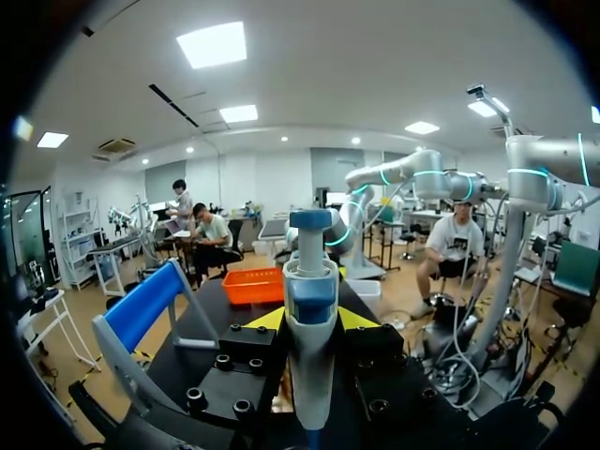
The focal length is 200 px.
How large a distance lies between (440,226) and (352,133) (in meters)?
3.453

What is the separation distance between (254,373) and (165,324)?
7.496 feet

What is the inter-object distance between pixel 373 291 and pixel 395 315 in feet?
1.121

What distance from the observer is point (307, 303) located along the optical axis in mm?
79

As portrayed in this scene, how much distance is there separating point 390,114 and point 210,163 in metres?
4.745

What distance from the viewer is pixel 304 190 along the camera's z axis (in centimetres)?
553.9

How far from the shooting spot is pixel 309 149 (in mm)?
5368

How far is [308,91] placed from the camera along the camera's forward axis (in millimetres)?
2291

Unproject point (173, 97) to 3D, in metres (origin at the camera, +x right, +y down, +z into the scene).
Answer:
(-1.781, -1.790, 1.669)

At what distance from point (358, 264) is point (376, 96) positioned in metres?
2.600

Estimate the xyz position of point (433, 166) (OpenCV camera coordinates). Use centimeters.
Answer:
(43.9, -24.3, 58.1)

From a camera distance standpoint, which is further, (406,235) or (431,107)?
(406,235)

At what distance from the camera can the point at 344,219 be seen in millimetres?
794

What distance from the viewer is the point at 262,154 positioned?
509.6 cm

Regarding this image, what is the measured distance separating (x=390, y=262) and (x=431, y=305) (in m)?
1.195

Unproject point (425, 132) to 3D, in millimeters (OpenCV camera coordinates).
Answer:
(2772, -2467, 3765)

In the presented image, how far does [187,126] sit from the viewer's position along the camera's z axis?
8.988 feet

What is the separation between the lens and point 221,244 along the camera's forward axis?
7.792ft

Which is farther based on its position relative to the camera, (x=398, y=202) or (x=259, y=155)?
(x=259, y=155)

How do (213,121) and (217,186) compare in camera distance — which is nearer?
(213,121)

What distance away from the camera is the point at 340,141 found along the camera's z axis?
479.5cm

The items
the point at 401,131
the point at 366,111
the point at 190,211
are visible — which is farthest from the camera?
the point at 401,131

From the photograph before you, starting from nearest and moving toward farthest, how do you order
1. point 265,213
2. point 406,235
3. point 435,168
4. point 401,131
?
point 435,168 < point 406,235 < point 401,131 < point 265,213
